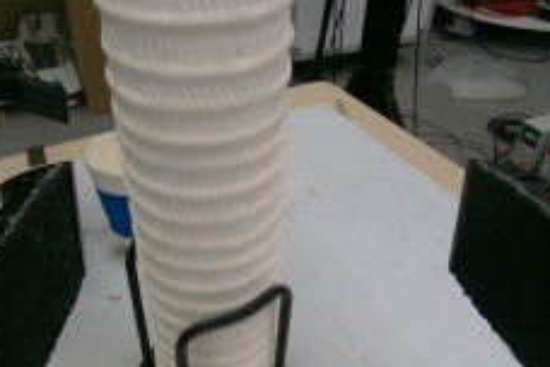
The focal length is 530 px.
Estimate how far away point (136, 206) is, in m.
0.246
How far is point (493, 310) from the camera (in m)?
0.095
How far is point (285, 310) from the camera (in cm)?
29.5
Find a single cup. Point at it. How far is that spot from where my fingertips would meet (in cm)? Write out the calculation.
Where the fingertips would meet: pixel (268, 251), depth ≈ 11.2 cm
Single cup: pixel (107, 182), depth ≈ 43.2 cm
Ahead = object depth − fingertip depth = 43.2 − 11.2 = 32.0 cm
Right of the fingertips ≈ -10.7 cm
Down from the fingertips ≈ -3.8 cm
Total distance = √(ahead² + right² + down²) = √(32.0² + (-10.7)² + (-3.8)²) = 34.0 cm
